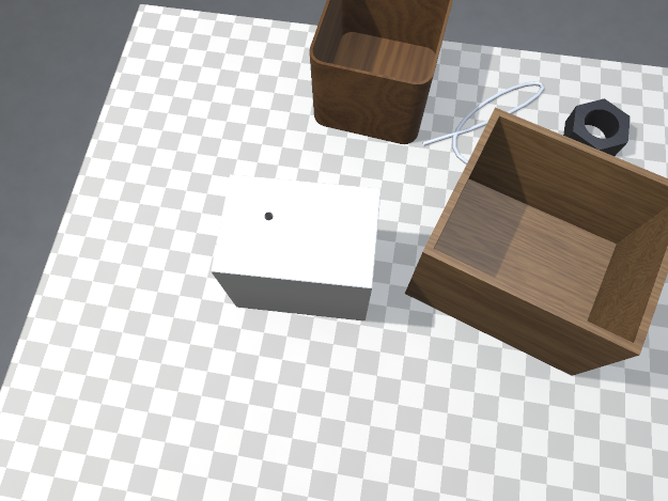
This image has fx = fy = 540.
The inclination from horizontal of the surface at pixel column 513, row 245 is 0°.
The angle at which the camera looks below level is 70°.
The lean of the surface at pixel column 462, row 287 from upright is 0°.
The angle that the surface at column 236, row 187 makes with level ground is 0°.
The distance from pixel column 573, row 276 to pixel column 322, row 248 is 18.5 cm.
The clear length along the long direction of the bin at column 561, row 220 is 11.0 cm.
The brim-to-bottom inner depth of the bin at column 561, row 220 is 7.9 cm.
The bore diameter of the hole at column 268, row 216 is 0.5 cm.
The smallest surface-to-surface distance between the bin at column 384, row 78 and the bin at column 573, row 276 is 4.6 cm.
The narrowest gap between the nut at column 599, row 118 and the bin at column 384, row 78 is 10.6 cm.
